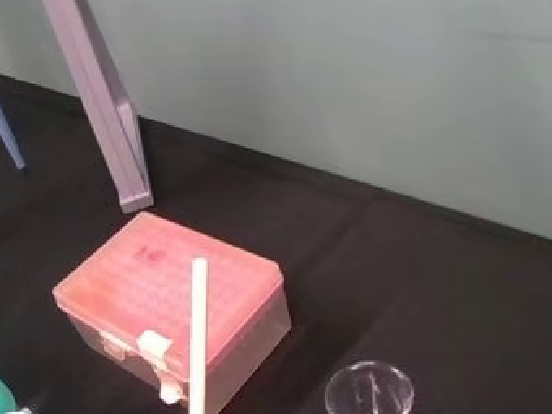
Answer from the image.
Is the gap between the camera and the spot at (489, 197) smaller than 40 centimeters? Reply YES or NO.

NO

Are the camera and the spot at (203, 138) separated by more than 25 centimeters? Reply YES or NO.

YES

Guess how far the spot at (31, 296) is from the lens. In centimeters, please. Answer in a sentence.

The spot at (31, 296) lies at roughly 45.7 centimeters from the camera.

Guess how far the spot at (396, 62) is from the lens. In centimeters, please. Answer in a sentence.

Measured from the camera, the spot at (396, 62) is 75.9 centimeters away.

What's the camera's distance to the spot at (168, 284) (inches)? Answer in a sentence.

Measured from the camera, the spot at (168, 284) is 14.2 inches away.

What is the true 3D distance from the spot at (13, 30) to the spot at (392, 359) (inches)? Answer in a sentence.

The distance separating the spot at (13, 30) and the spot at (392, 359) is roughly 48.8 inches.

